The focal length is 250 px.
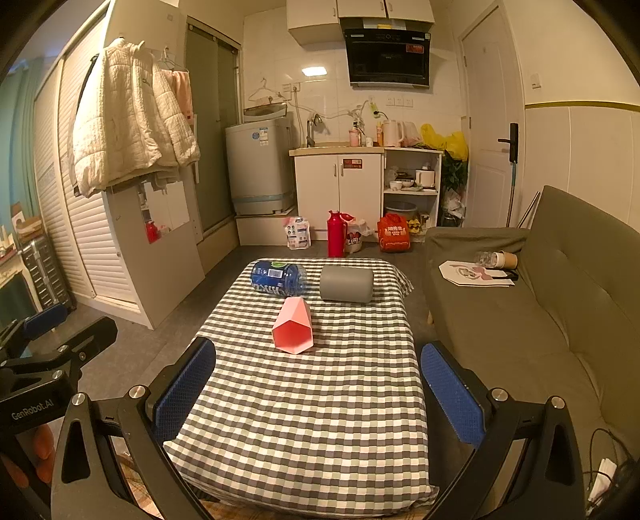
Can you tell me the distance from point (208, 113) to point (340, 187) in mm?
1256

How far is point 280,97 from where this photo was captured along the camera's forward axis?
76.69 inches

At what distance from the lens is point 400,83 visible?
1.612m

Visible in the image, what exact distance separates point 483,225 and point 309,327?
1830 millimetres

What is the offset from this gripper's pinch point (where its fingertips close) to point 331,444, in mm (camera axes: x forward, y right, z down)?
(116, 12, 177)

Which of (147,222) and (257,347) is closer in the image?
(257,347)

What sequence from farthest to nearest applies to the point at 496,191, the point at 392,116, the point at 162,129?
the point at 392,116, the point at 496,191, the point at 162,129

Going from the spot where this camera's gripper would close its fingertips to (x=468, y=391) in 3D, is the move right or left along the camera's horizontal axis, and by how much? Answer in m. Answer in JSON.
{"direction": "right", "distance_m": 0.051}

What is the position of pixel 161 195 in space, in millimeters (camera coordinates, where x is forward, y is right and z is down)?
(1181, -931, -430)

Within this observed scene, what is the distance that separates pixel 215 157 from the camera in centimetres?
174.6

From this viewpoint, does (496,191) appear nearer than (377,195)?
Yes

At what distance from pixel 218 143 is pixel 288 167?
2.133ft

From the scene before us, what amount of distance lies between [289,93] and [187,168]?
1.271 m

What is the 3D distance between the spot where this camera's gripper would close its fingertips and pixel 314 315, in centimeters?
34.9

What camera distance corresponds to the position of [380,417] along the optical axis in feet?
0.897

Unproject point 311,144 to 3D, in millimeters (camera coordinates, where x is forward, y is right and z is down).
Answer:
(2060, -83, -1137)

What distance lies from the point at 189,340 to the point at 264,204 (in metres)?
1.279

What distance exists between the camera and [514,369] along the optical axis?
487 mm

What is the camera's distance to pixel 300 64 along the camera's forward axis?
1.753 m

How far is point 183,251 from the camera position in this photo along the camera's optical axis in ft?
4.701

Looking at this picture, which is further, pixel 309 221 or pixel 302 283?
pixel 309 221

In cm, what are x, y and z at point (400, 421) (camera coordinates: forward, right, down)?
(26.1, 10.2, 19.5)

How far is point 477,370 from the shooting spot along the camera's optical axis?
0.524 m

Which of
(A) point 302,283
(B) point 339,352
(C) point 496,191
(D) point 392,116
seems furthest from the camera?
(D) point 392,116

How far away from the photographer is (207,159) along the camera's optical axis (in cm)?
164.5

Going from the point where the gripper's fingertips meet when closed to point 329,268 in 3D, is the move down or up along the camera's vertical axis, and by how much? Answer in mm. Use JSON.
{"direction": "up", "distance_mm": 37}

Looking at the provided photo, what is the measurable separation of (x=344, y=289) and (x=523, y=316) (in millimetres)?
729
